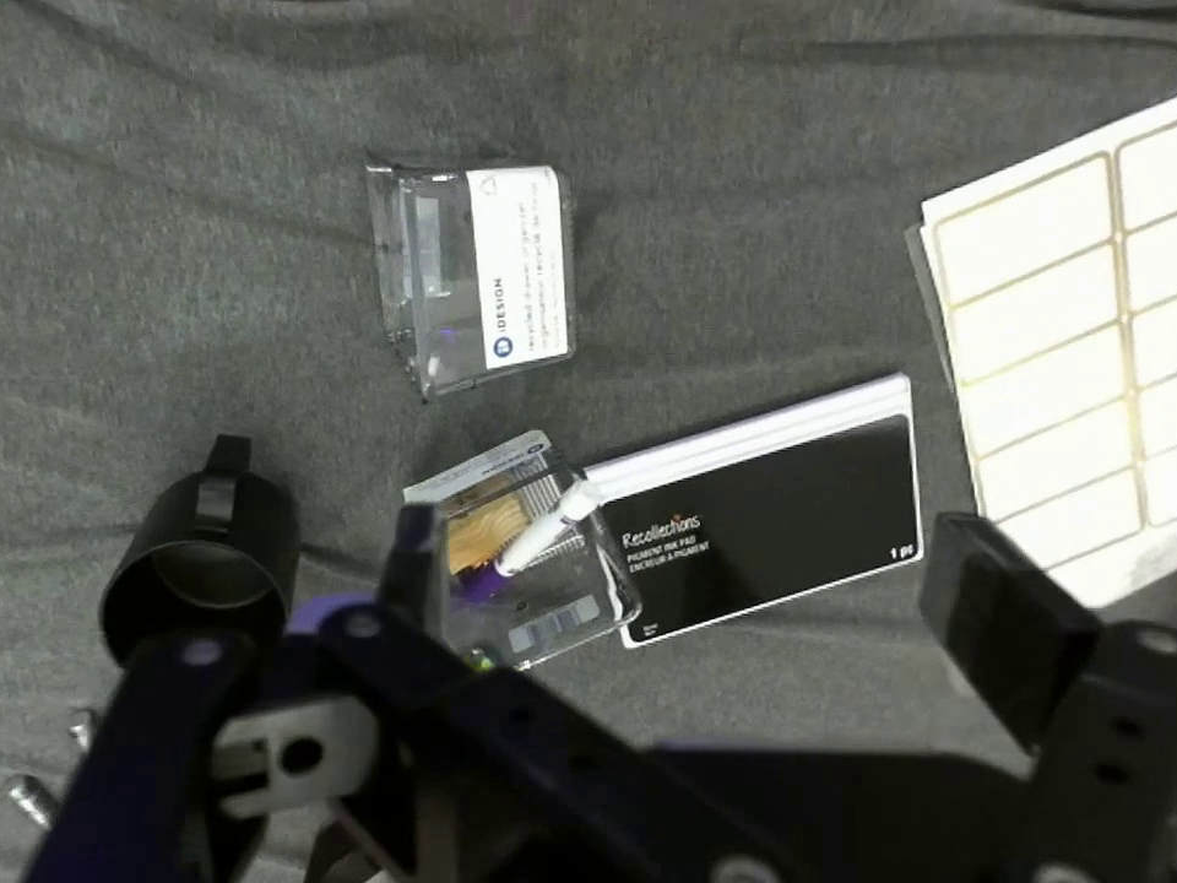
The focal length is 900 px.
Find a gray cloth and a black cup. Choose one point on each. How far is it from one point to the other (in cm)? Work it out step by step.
Gray cloth: at (117, 142), depth ≈ 43.3 cm
Black cup: at (204, 578), depth ≈ 49.6 cm
Offset across the image ≈ 22.0 cm
Depth offset = 49.6 - 43.3 = 6.3 cm
Total distance = √(offset across the image² + depth offset²) = √(22.0² + 6.3²) = 22.9 cm
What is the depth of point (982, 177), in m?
0.494
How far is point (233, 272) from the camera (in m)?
0.465
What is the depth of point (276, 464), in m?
0.510
